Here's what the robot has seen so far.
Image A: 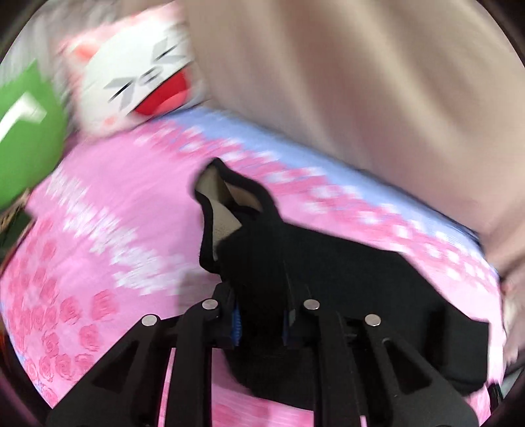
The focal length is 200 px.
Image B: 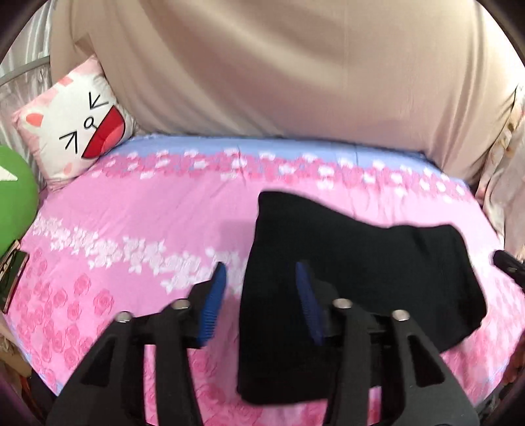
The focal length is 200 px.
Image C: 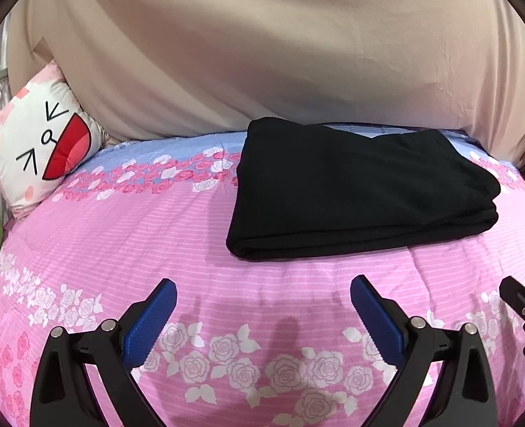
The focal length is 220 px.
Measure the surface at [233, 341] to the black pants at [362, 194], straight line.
0.14 m
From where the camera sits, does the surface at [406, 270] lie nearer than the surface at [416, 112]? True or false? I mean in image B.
true
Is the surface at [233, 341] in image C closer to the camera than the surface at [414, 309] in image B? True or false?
true
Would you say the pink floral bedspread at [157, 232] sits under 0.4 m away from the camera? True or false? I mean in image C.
true
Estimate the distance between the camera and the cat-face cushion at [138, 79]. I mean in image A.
0.31 m
